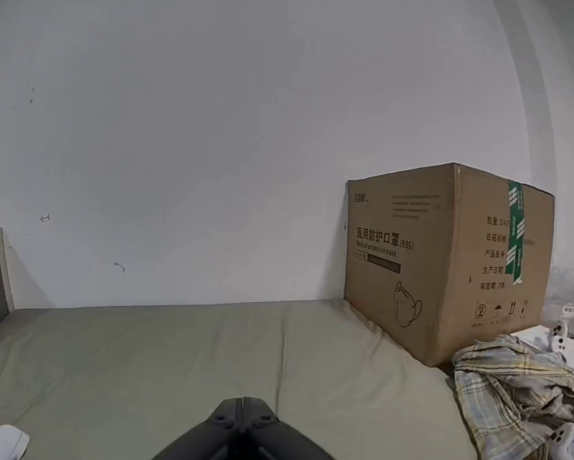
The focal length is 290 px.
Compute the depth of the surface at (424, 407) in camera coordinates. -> About 0.452 m.
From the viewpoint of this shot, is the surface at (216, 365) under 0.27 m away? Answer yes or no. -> No.
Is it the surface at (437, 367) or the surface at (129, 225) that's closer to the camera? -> The surface at (437, 367).
